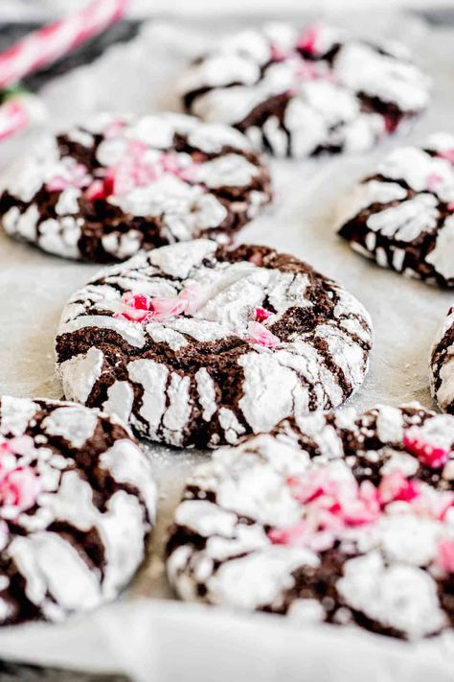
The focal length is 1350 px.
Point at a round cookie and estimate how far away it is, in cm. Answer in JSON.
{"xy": [212, 341], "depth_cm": 32.0}
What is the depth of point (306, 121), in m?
0.416
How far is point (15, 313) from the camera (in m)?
0.359
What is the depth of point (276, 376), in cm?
31.1
